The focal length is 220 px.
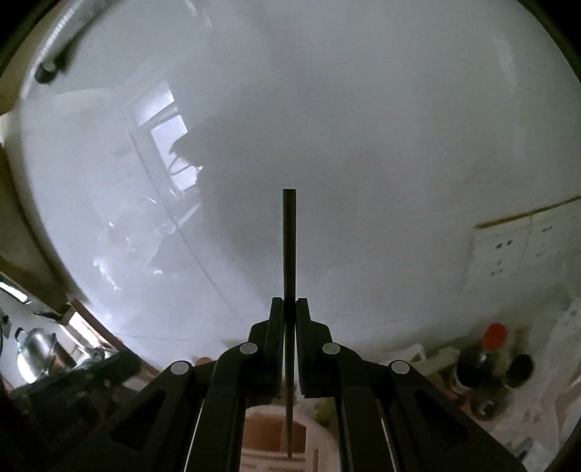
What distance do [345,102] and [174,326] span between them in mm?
327

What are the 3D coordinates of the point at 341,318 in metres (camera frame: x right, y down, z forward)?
(0.053, 0.074, 0.219)

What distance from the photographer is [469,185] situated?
0.416 ft

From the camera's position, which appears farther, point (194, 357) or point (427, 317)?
point (194, 357)

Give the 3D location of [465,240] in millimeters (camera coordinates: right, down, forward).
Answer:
(154, -6, 153)

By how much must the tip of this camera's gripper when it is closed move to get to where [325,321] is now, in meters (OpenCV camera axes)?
(0.036, 0.041, 0.095)

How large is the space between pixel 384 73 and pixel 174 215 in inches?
7.44

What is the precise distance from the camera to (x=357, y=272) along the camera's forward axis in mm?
183

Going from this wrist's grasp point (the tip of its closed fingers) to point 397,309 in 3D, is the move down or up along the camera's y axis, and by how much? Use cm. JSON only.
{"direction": "down", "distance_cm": 2.8}

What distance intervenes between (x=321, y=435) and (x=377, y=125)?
0.897 feet

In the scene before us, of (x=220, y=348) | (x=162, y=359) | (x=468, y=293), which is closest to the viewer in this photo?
(x=468, y=293)

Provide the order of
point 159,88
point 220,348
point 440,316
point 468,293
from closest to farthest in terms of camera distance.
point 159,88 → point 468,293 → point 440,316 → point 220,348

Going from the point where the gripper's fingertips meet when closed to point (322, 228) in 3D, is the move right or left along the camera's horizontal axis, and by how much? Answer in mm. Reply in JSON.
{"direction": "right", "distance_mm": 22}

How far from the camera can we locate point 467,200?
134 millimetres

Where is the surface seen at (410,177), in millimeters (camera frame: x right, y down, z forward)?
(82, -48, 133)

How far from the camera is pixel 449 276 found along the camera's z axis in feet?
0.58

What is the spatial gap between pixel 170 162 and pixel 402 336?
297 mm

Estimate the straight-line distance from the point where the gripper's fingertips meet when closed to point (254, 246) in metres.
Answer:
0.07

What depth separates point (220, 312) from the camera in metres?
0.24

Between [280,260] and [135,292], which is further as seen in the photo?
[135,292]

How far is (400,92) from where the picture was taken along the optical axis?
4.01 inches

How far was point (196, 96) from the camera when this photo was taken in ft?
0.37

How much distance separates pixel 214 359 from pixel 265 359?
0.31 m

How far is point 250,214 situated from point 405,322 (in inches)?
7.86

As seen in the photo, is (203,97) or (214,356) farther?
(214,356)

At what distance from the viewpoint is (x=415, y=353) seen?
225 mm

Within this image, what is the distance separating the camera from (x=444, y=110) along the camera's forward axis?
0.333 ft
